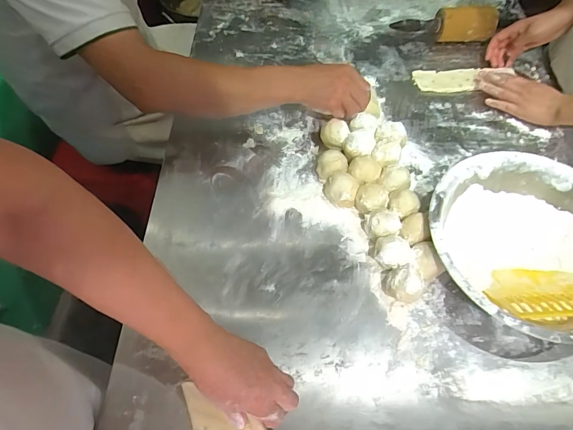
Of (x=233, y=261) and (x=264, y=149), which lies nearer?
(x=233, y=261)

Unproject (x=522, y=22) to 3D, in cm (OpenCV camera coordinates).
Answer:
(47.2, -38.5, 71.9)

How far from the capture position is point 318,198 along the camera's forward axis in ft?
2.01

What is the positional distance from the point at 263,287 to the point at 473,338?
305 millimetres

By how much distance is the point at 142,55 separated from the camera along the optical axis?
1.735ft

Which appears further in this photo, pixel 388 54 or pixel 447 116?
pixel 388 54

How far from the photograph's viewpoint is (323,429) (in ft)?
1.48

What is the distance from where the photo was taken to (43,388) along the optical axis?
14.30 inches

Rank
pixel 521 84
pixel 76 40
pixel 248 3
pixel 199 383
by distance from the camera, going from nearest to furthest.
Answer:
pixel 199 383, pixel 76 40, pixel 521 84, pixel 248 3

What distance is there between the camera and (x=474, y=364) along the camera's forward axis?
0.49 m

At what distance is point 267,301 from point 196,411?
0.17m

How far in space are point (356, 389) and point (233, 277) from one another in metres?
0.23

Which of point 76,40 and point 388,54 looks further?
point 388,54

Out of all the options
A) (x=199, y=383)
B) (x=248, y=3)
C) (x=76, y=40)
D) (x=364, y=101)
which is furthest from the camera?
(x=248, y=3)

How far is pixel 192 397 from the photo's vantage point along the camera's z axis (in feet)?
1.50

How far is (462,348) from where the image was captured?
19.52 inches

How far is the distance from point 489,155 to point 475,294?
23.6 cm

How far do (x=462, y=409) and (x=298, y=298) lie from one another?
252 millimetres

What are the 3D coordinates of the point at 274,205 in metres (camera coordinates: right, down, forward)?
(-0.020, -0.016, 0.603)

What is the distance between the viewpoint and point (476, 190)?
0.59 metres

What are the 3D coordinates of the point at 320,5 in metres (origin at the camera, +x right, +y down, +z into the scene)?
(0.086, -0.523, 0.900)

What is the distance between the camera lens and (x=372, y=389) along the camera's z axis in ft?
1.55

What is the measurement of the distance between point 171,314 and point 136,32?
1.415 feet
